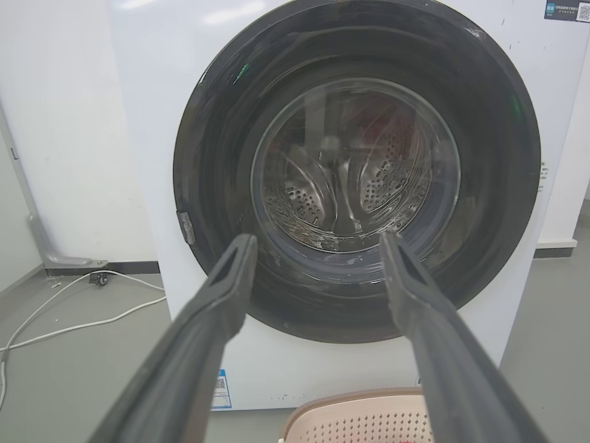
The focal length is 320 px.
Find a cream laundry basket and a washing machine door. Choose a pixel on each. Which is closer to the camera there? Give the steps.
Cream laundry basket: pixel (359, 413), depth ≈ 53.5 cm
Washing machine door: pixel (493, 162), depth ≈ 42.2 cm
Depths: 42.2 < 53.5
Closer: washing machine door
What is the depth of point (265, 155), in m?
0.452
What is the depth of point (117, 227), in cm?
108.8
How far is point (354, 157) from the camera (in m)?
0.489
